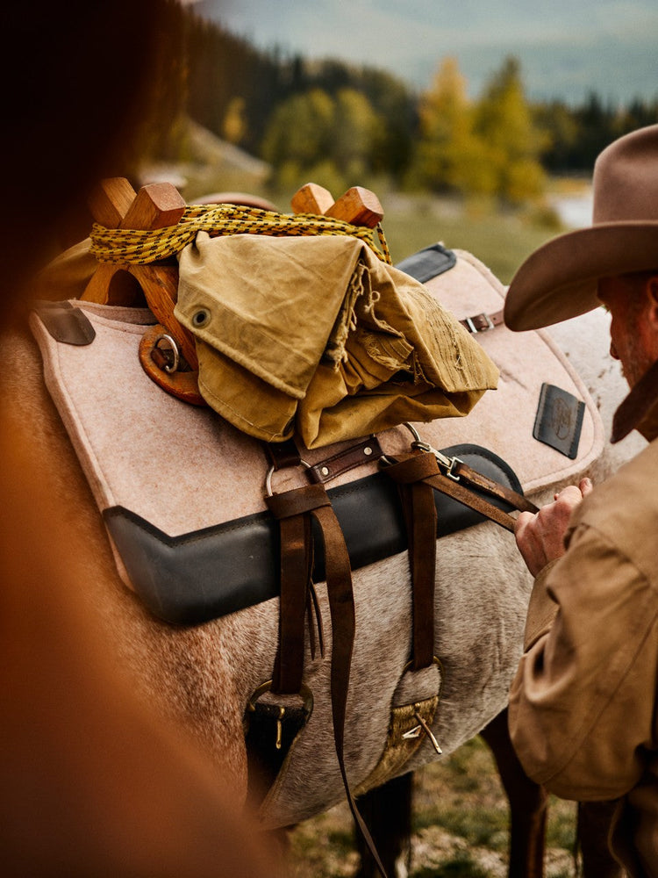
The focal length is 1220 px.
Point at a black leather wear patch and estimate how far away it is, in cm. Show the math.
Pixel: (254, 543)
Edges: (132, 582), (518, 480)
Span in the image = sqrt((518 - 132)**2 + (582 - 480)**2) = 399 px
Real span ~ 51.0 cm
Distance = focal length * real span / span in the image = 1220 * 51.0 / 399 = 155.9 cm
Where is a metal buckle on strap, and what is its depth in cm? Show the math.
Pixel: (437, 454)
Edges: (404, 425), (459, 479)
Span in the image = sqrt((459 - 404)**2 + (479 - 425)**2) = 77 px
Real span ~ 11.1 cm
Distance = focal length * real span / span in the image = 1220 * 11.1 / 77 = 175.9 cm
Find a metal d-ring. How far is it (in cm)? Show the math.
Pixel: (282, 709)
Edges: (246, 705), (312, 707)
Span in the image = sqrt((312 - 246)**2 + (707 - 705)**2) = 66 px
Real span ~ 8.9 cm
Distance = focal length * real span / span in the image = 1220 * 8.9 / 66 = 164.5 cm
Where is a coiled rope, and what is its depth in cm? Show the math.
Pixel: (218, 226)
Edges: (91, 239), (378, 226)
Span in the image = sqrt((378 - 91)**2 + (239 - 226)**2) = 287 px
Real span ~ 39.7 cm
Distance = focal length * real span / span in the image = 1220 * 39.7 / 287 = 168.8 cm
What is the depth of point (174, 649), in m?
1.509
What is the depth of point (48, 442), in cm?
151.0
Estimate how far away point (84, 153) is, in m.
0.862
